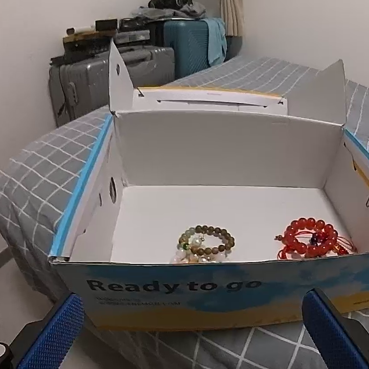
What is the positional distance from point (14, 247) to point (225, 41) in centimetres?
129.2

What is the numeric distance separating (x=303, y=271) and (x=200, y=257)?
138mm

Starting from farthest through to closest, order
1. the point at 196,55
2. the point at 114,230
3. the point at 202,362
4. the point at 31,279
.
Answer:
the point at 196,55 > the point at 31,279 > the point at 114,230 > the point at 202,362

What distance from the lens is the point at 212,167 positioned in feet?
1.298

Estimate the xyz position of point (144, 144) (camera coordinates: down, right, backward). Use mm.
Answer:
(-55, -55, -369)

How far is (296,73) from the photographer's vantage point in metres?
1.113

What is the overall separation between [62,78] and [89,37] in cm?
19.8

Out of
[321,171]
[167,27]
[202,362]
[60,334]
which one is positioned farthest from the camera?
[167,27]

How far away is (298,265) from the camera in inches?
6.62

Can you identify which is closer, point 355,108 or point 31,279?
point 31,279

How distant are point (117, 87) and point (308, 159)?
12.08 inches

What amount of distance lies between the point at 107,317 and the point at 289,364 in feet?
0.588

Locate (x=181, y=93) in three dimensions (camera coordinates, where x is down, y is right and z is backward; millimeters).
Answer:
(-198, -8, -570)

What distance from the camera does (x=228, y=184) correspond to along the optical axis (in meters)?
0.414

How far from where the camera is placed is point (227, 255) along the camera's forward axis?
30.7cm

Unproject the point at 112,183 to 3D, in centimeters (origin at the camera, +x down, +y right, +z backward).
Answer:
(-0.2, -9.4, -34.8)

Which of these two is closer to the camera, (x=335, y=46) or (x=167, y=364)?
(x=167, y=364)

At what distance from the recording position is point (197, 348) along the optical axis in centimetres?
24.0

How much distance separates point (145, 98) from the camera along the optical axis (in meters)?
0.567

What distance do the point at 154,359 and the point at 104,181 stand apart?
229 mm

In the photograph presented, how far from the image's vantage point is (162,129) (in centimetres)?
35.7

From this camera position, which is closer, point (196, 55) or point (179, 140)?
point (179, 140)

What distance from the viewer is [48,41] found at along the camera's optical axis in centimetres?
81.8
